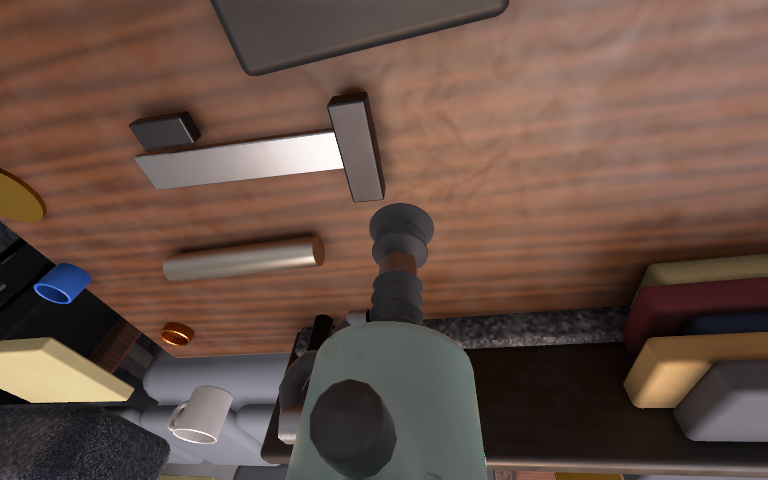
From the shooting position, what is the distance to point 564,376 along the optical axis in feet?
1.15

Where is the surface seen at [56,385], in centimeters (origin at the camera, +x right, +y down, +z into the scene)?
(-63.1, 28.1, 62.3)

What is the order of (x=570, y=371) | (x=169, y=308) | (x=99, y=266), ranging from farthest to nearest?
(x=169, y=308) > (x=99, y=266) > (x=570, y=371)

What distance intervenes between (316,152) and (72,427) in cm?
87.4

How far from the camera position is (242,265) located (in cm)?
34.0

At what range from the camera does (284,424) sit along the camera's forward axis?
75 millimetres

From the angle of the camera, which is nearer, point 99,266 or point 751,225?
point 751,225

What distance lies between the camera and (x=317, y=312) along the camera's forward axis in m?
0.44

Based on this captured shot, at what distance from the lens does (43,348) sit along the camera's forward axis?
0.53m

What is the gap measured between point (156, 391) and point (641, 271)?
1700mm

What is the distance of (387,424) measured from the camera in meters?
0.05

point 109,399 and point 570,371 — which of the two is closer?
point 570,371

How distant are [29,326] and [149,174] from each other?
48.61 inches

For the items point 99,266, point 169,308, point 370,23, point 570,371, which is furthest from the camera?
point 169,308

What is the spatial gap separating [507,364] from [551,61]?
30.8cm

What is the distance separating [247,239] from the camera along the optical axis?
0.36 metres

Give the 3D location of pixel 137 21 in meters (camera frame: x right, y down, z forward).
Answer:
(-0.170, -0.151, 0.223)

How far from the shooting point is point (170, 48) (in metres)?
0.23

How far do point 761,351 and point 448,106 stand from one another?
0.31 m

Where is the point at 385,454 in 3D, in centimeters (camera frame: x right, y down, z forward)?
(0.0, 3.3, 4.9)

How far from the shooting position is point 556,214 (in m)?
0.30

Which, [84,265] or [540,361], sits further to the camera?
[84,265]

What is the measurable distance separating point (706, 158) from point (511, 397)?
0.911ft
